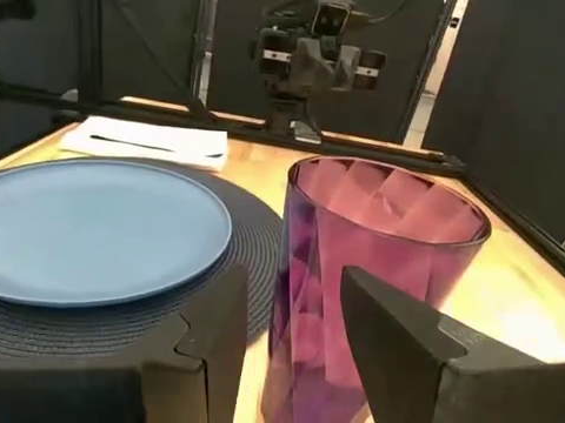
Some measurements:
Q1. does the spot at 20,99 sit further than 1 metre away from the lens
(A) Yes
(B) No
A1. (B) No

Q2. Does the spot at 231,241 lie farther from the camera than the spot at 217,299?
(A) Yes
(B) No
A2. (A) Yes

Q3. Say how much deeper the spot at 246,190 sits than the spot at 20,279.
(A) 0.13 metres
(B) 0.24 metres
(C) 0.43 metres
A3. (B) 0.24 metres

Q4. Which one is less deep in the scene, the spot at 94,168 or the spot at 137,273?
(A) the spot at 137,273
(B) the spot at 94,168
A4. (A) the spot at 137,273

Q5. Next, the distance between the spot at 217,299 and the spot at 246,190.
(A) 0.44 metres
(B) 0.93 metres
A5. (A) 0.44 metres

